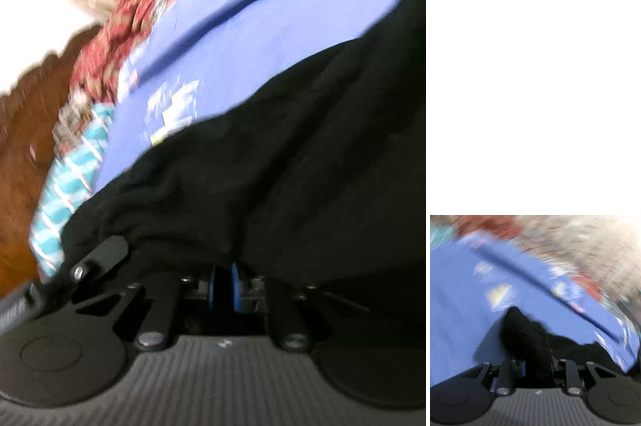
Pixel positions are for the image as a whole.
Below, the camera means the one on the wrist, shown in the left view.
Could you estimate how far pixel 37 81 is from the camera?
73.2cm

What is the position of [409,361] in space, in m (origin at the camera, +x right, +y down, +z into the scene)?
(0.047, 0.036, 0.036)

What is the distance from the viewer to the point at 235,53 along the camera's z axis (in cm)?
26.9

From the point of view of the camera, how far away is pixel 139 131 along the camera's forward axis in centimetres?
45.6

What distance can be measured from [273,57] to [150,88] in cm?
41.7

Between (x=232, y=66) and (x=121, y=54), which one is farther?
(x=121, y=54)

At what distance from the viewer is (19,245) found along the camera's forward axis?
0.682 metres

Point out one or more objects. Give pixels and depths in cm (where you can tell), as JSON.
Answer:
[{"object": "brown furry blanket", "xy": [10, 164]}, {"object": "pants", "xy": [327, 164]}, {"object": "teal striped cloth", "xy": [72, 177], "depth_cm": 55.9}, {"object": "red patterned fabric", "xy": [108, 49], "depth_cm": 64.1}, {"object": "blue sheet", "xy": [235, 49], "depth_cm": 27.3}]

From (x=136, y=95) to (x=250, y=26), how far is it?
439 mm

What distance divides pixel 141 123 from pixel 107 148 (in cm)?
20.8

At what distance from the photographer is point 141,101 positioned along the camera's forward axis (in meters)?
0.551

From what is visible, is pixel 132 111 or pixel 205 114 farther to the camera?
pixel 132 111

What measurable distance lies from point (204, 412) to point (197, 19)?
53.9cm

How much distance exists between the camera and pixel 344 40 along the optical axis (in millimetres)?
143

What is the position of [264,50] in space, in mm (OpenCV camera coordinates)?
(54, -179, 224)

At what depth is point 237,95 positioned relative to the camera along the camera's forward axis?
232mm

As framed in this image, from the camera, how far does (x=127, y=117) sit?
0.596 m
